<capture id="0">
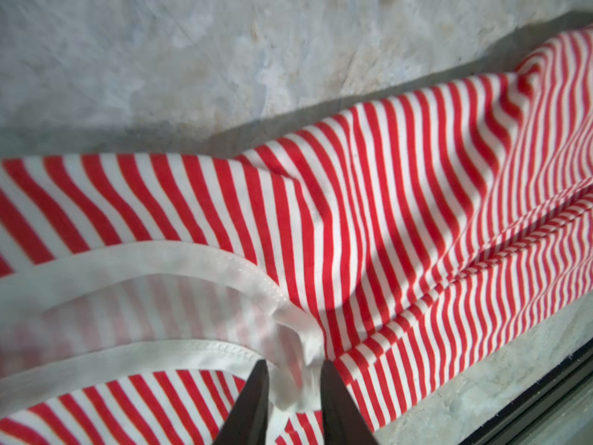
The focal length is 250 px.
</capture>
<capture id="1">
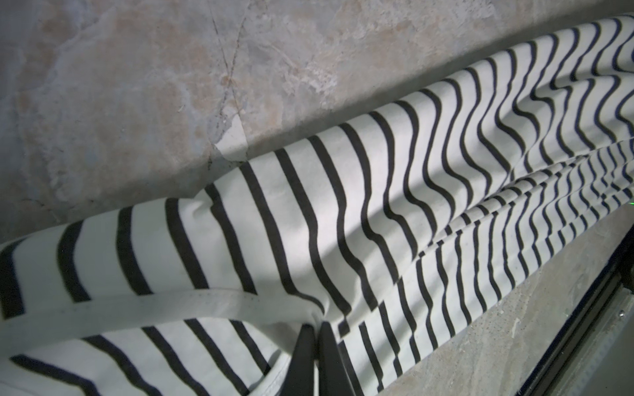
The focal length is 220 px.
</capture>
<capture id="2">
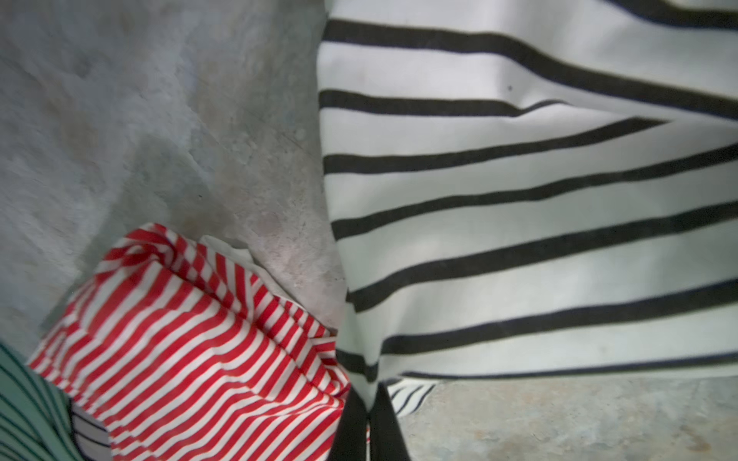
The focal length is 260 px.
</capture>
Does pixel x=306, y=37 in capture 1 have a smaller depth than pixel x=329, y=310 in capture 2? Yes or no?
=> Yes
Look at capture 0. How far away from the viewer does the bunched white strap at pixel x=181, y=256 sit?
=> 0.097 meters
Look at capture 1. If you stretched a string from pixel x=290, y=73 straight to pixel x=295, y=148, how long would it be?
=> 0.037 meters
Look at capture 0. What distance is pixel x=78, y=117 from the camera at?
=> 0.090 meters
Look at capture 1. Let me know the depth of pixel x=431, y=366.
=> 0.200 meters
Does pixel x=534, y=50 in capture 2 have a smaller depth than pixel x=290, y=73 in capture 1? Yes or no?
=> Yes
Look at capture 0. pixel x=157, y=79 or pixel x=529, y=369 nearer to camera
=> Pixel x=157, y=79
